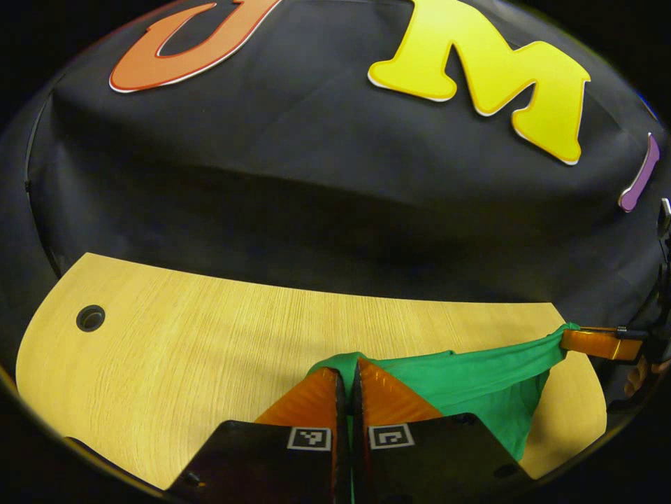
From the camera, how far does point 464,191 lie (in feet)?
0.793

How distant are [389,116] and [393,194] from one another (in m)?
0.109

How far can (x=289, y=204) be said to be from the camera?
270mm

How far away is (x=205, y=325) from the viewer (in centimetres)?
23.0

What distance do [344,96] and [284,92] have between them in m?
0.068

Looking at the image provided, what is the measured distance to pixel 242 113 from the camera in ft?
0.643

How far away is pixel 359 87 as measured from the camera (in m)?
0.180

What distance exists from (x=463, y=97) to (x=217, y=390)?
456 mm

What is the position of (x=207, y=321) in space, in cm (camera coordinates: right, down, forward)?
(-16.2, 9.7, 23.6)

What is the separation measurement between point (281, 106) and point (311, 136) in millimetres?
56

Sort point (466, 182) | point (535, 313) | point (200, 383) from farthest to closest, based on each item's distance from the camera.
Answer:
point (535, 313) > point (466, 182) > point (200, 383)

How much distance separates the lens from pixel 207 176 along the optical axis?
237 mm

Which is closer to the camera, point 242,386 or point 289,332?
point 242,386

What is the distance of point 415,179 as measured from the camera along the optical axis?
0.241 metres

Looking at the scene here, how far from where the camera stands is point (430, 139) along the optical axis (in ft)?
0.684

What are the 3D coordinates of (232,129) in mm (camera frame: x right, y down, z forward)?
(-125, -163, 207)

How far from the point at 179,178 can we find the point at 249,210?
0.385 feet

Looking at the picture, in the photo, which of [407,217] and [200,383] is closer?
[200,383]

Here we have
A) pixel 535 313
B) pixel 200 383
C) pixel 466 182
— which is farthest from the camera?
pixel 535 313

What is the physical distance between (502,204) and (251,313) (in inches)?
14.91

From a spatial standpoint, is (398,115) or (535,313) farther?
(535,313)

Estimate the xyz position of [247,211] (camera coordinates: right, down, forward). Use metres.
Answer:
(-0.116, -0.059, 0.272)

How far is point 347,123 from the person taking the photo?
0.207 meters
